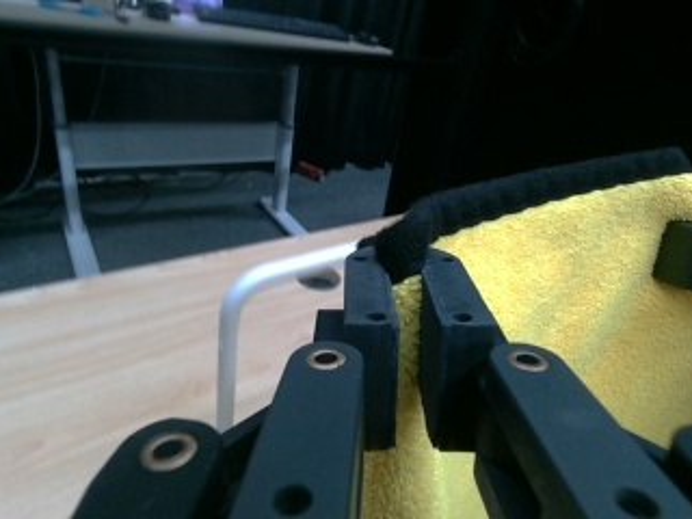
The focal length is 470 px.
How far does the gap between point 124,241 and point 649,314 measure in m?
1.682

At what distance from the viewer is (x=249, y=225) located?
1.832m

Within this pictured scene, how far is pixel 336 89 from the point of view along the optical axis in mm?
2242

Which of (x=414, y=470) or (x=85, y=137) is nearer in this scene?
(x=414, y=470)

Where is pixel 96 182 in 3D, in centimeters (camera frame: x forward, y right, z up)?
(191.5, -101.4, 31.2)

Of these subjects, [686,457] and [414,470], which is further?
[414,470]

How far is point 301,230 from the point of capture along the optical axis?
71.30 inches

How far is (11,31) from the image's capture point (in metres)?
0.808

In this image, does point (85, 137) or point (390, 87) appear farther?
point (390, 87)

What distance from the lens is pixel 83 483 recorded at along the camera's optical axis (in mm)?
289

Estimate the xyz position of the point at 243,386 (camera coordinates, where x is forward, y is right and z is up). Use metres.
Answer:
(0.373, -0.081, -0.100)

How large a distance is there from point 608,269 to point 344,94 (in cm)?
227.9

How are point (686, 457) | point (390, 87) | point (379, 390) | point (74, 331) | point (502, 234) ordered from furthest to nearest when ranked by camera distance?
point (390, 87), point (74, 331), point (502, 234), point (379, 390), point (686, 457)

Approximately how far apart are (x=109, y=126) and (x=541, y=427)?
166.3 centimetres

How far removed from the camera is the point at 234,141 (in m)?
1.711

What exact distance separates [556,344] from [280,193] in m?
1.776

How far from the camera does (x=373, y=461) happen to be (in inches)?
3.42

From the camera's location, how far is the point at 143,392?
352 mm

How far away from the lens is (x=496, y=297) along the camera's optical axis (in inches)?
4.65

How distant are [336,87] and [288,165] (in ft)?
2.097

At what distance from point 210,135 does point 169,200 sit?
39.4cm

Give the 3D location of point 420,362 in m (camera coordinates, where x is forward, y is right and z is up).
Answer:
(0.090, 0.014, -0.020)

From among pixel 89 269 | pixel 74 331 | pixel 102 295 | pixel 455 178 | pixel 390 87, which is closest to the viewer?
pixel 74 331
